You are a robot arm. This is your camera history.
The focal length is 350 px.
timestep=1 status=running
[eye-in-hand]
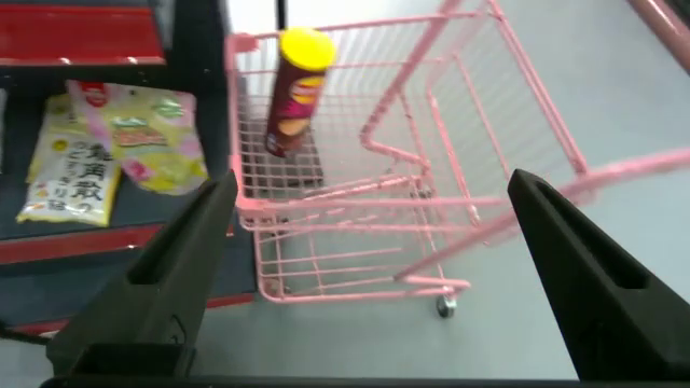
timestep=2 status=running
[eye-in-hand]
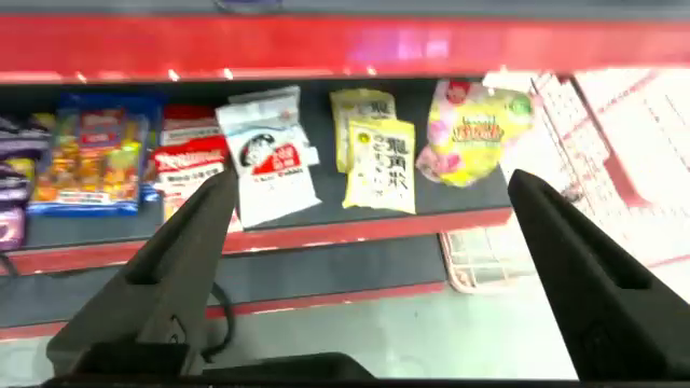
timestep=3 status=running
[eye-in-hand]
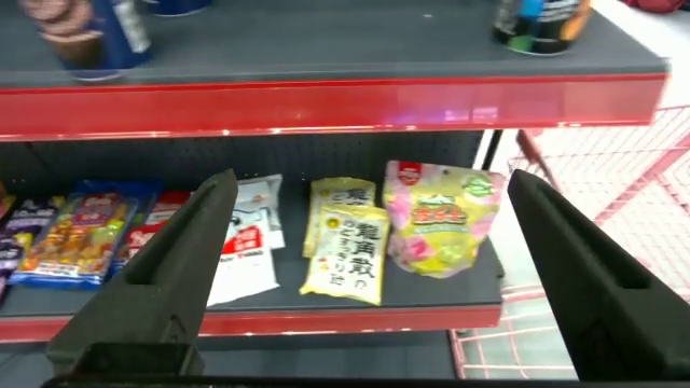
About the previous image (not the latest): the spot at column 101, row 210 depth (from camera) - 0.57 m
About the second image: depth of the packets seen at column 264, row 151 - 0.62 m
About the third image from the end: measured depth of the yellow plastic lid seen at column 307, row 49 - 0.43 m
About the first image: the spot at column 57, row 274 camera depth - 0.92 m
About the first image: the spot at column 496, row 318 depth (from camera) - 1.14 m
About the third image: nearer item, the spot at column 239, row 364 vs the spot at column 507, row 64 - the spot at column 507, row 64
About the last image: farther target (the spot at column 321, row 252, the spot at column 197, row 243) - the spot at column 321, row 252
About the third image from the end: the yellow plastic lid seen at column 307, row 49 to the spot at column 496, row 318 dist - 1.06 m
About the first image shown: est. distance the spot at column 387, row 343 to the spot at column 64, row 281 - 0.89 m
